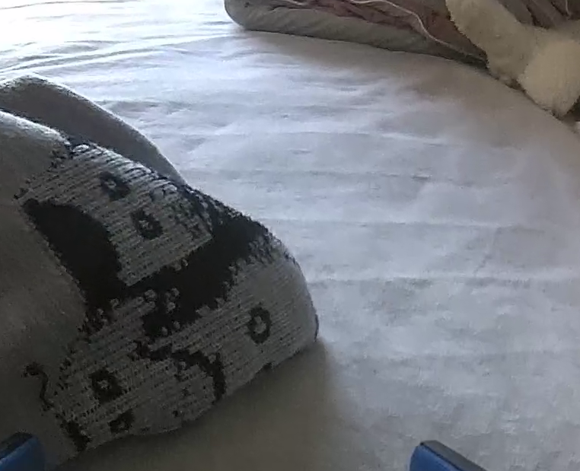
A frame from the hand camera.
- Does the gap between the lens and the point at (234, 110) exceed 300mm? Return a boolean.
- true
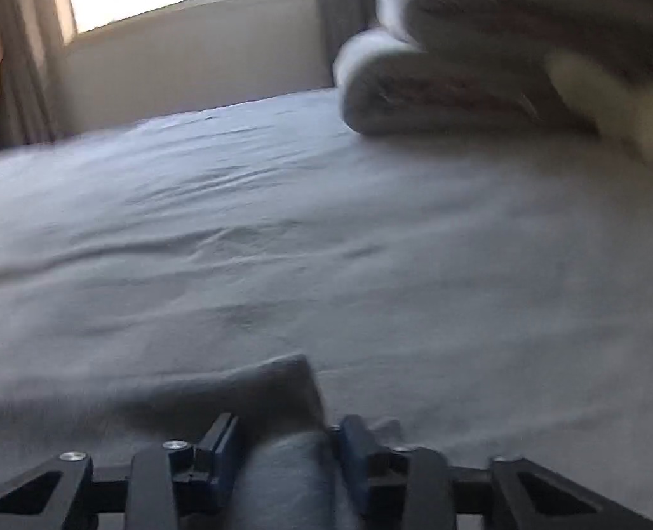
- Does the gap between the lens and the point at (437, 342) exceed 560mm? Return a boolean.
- false
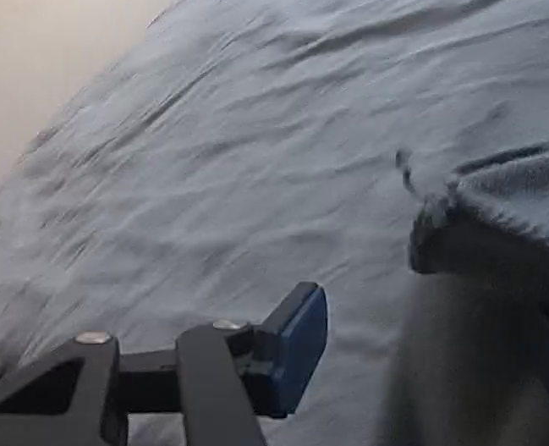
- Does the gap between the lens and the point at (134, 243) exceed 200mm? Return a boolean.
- true
